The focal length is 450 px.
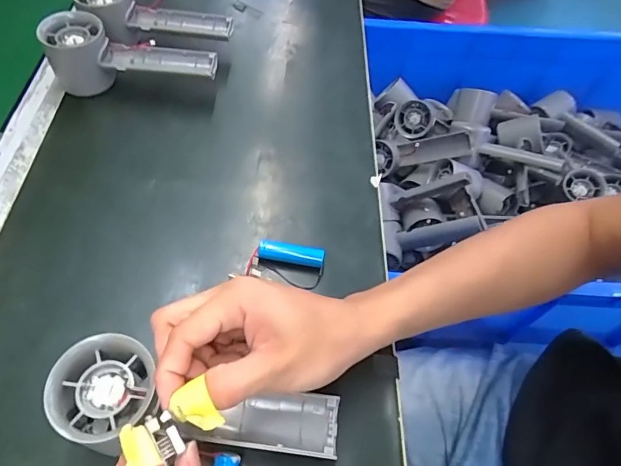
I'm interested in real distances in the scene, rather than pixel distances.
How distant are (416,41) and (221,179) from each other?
0.500m

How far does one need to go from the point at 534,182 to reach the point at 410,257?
225mm

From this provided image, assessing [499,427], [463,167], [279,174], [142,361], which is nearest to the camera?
[142,361]

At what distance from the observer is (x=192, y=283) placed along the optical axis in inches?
13.17

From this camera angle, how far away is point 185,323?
23.3cm

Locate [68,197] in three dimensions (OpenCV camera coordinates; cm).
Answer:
(-20.2, -3.0, 36.2)

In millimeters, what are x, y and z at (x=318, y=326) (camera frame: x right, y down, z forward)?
(4, 52, 247)

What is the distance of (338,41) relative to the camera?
1.696 feet

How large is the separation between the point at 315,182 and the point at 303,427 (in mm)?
209

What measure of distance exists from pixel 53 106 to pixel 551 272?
0.458m

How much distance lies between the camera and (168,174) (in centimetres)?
38.2

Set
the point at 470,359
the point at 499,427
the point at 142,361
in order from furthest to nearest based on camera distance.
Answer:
the point at 470,359 → the point at 499,427 → the point at 142,361

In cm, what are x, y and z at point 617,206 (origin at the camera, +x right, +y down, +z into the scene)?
(22.5, -1.9, 34.6)

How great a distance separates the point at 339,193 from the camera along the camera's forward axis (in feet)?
1.281

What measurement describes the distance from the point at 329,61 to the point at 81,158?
0.275 m

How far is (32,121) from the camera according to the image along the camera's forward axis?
0.402 m

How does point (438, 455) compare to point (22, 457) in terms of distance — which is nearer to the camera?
point (22, 457)

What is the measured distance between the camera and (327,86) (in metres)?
0.473

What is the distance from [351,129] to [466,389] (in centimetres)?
29.9

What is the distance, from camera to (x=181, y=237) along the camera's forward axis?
35.3cm

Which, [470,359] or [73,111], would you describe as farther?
[470,359]

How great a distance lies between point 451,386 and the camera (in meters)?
0.491

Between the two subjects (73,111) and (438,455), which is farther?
(438,455)
